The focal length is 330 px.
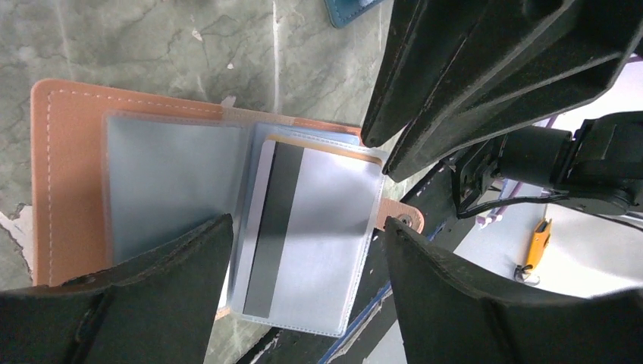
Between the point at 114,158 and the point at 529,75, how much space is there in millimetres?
135

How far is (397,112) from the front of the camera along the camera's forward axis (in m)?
0.14

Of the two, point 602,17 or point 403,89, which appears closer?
point 602,17

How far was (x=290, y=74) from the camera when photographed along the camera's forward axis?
0.16 metres

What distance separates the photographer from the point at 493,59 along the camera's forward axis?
0.09 m

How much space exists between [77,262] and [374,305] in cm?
22.1

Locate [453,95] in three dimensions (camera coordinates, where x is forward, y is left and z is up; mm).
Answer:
(98, -40, 26)

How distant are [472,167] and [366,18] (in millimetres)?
203

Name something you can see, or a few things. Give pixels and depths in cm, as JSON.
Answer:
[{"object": "pale grey credit card", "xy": [318, 227], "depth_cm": 15.0}]

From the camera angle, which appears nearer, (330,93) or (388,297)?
(330,93)

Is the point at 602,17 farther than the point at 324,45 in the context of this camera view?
No

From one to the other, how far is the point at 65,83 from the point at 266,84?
2.97 inches

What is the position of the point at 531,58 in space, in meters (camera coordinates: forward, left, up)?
(0.100, -0.065, 0.039)

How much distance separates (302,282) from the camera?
15.5 cm

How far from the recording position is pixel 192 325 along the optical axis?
0.340ft

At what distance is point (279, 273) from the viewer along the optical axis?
0.15 m

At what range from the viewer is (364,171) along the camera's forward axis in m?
0.15

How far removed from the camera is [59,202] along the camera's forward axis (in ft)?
0.35
